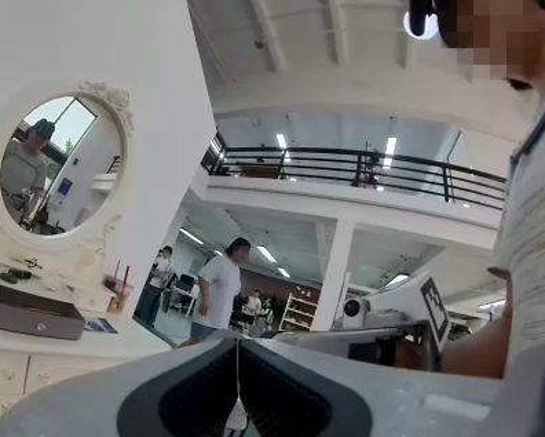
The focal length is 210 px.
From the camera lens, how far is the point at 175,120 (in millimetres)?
1032

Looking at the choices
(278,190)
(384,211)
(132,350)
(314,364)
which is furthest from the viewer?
(278,190)

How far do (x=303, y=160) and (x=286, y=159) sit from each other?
30.8 cm

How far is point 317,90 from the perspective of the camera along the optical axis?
14.015ft

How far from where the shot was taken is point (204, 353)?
79mm

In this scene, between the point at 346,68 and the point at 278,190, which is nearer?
the point at 278,190

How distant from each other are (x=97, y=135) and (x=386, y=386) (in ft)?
3.47

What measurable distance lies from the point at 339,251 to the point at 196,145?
209.2 centimetres

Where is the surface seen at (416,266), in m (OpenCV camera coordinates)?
(2.929, 0.906, 3.827)

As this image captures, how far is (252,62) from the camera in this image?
4.54m

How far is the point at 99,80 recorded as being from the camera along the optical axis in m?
0.58

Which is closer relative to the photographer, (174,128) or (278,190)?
(174,128)

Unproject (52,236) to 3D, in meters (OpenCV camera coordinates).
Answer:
(-0.799, 0.048, 0.513)

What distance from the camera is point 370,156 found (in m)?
3.63

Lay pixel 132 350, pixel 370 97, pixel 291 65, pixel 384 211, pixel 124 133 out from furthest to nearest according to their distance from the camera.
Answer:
pixel 291 65
pixel 370 97
pixel 384 211
pixel 124 133
pixel 132 350

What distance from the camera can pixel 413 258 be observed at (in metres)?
3.72

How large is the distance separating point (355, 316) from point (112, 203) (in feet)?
3.14

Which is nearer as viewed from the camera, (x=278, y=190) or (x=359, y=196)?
(x=359, y=196)

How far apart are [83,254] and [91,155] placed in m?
0.42

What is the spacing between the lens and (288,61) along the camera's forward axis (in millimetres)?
4584

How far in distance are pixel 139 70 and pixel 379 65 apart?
5.49 meters

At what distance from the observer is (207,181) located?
3766 millimetres

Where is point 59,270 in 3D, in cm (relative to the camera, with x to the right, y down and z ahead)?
(-78.5, 18.2, 52.0)
